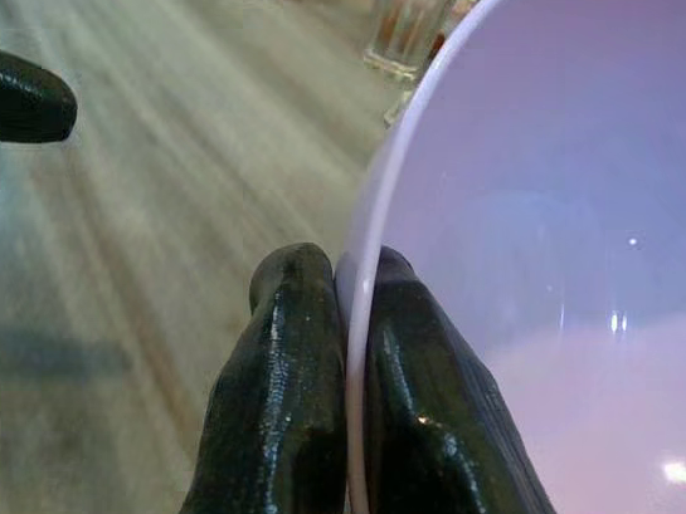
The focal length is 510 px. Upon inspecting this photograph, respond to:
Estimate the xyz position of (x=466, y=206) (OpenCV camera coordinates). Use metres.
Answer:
(0.028, -0.012, 0.118)

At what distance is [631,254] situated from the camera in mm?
144

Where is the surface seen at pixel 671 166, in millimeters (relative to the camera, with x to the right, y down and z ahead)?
(86, -24, 136)

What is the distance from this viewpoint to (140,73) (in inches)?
13.30

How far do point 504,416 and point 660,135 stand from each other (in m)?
0.107

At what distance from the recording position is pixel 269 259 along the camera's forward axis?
0.277ft

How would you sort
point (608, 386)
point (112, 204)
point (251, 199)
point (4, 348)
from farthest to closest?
point (251, 199) > point (112, 204) > point (4, 348) > point (608, 386)

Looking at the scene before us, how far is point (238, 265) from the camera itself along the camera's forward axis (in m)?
0.229

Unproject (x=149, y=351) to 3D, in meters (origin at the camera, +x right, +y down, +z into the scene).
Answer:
(-0.070, 0.034, 0.183)

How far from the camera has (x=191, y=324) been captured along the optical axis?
197mm

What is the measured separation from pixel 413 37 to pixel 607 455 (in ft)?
1.428

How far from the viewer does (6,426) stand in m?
0.149

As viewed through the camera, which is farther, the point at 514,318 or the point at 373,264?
the point at 514,318

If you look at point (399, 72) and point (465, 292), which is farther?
point (399, 72)

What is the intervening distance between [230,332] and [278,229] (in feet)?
0.238

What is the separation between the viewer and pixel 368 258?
7.0cm

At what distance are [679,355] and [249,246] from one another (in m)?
0.170

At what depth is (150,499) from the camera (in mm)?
147

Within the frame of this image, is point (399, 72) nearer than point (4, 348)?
No

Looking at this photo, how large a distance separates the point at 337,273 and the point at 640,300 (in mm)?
108

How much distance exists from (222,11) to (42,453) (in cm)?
44.5

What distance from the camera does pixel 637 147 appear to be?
133 millimetres

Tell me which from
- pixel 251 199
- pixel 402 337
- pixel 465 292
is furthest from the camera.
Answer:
pixel 251 199
